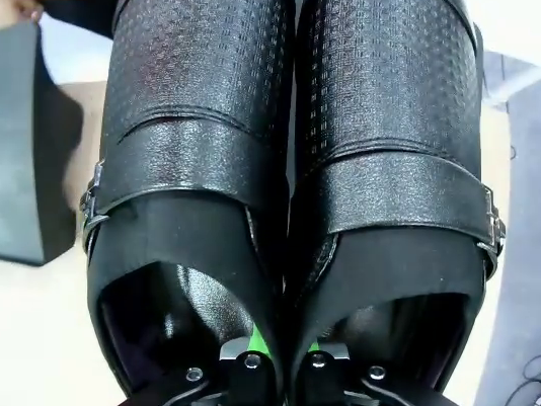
Question: depth from camera for the surface at (149,249)
(Unit: cm) Format: JSON
Answer: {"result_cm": 10}

Question: Need depth of the surface at (526,299) from the camera. (Unit: cm) Format: JSON
Answer: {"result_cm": 116}

Question: what is distance between the surface at (159,326) and the surface at (526,299)
(Unit: cm) Format: JSON
Answer: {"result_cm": 151}

